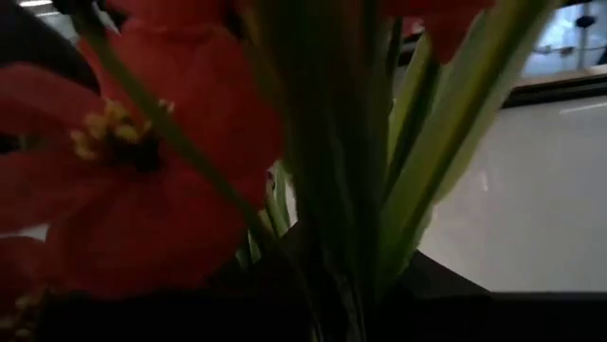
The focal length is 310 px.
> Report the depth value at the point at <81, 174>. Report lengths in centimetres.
6.9 centimetres.
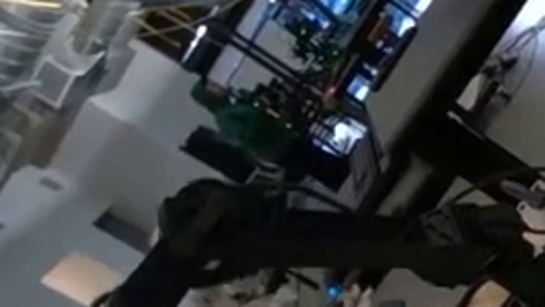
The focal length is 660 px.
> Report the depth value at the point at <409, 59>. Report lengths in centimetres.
140.8 centimetres.
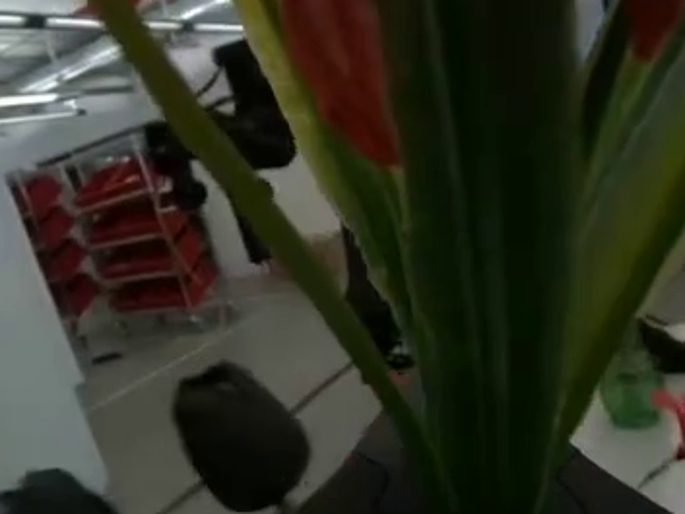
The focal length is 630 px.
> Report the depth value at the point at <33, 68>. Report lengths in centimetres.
500.4 centimetres.
